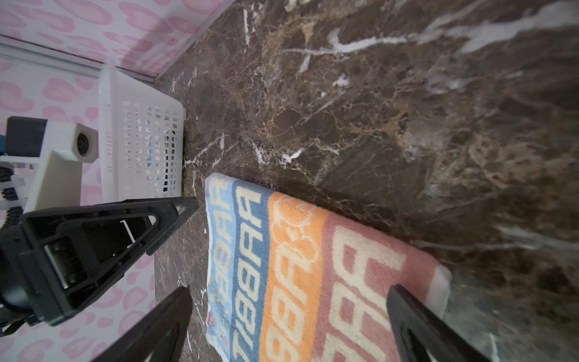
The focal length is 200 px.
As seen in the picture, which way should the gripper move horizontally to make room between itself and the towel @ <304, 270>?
left
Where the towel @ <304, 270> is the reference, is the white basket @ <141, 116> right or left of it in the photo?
left
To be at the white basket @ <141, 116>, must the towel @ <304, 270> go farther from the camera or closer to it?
farther
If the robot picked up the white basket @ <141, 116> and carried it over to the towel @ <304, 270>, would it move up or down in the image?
down
